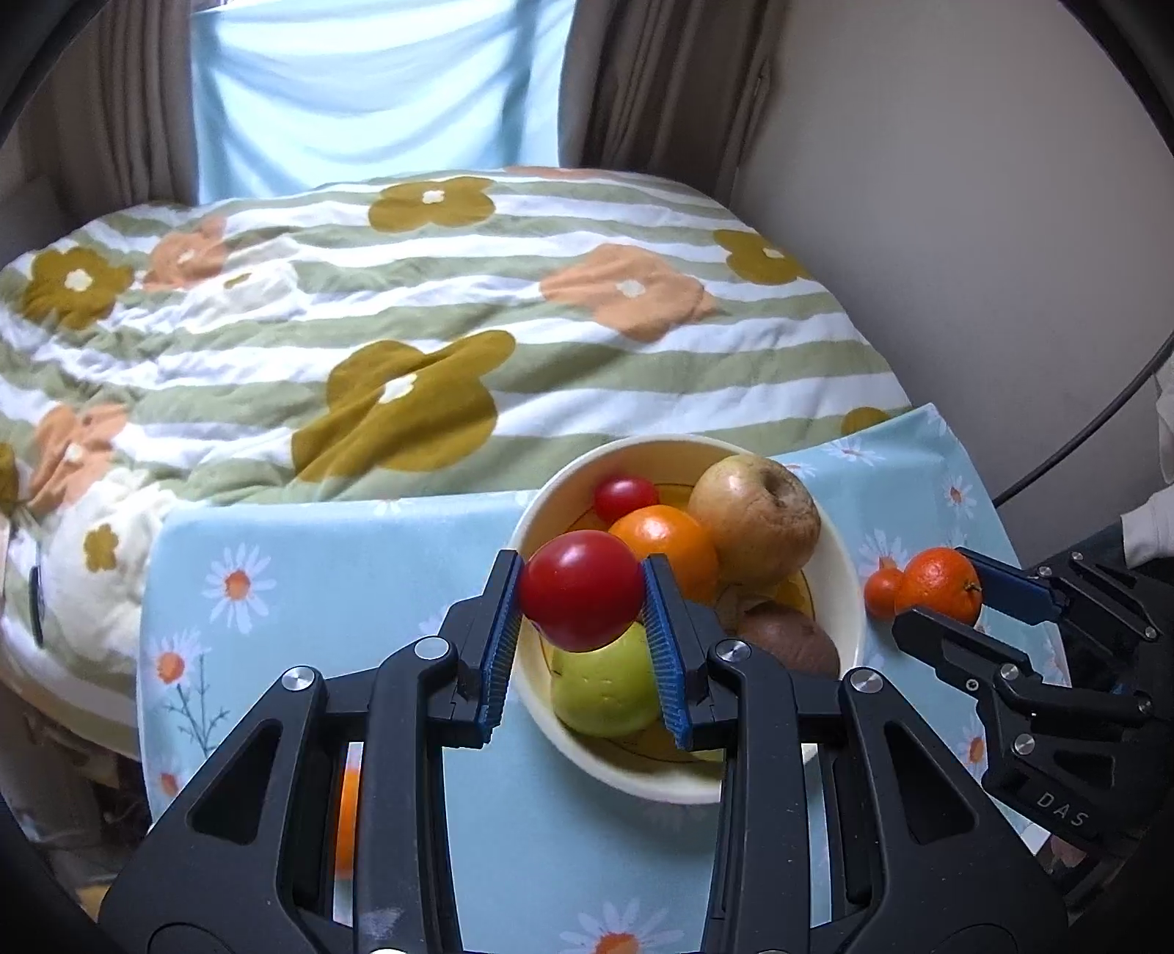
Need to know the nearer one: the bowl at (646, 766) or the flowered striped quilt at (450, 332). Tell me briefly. The bowl is nearer.
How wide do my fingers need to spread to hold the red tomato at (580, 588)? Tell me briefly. I'd say 1.2 in.
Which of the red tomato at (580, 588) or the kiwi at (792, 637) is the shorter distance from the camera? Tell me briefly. That would be the red tomato.
